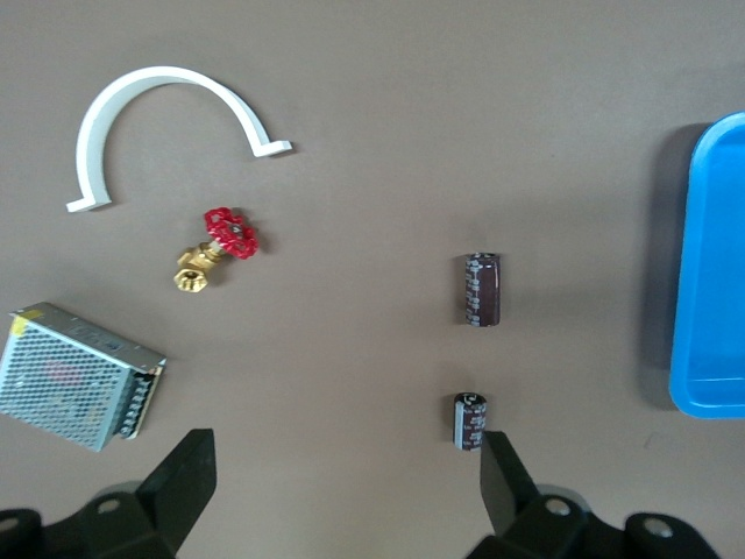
forward gap from the fingertips along the tool axis to the red-handled valve seen at [234, 238]: 21.5 cm
gap fingertips the white curved clip seen at [122, 90]: 36.5 cm
the brown electrolytic capacitor seen at [482, 264] from gripper fingertips: 25.5 cm
the red-handled valve seen at [234, 238] vert. offset from the gripper axis, wrist cam: up 8.2 cm
